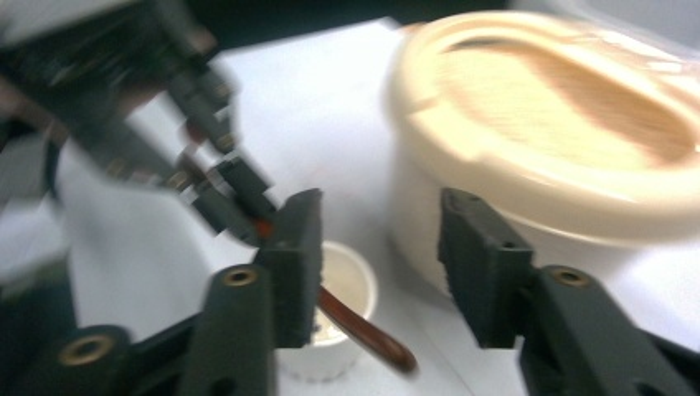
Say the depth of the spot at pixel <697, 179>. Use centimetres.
15.5 cm
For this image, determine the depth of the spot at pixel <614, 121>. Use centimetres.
22.9 cm
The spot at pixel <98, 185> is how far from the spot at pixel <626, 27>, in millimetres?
431 mm
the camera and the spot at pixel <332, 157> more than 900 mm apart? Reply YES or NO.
NO
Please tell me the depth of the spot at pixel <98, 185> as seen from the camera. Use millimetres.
325 mm
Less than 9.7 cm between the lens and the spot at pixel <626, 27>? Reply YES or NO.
NO
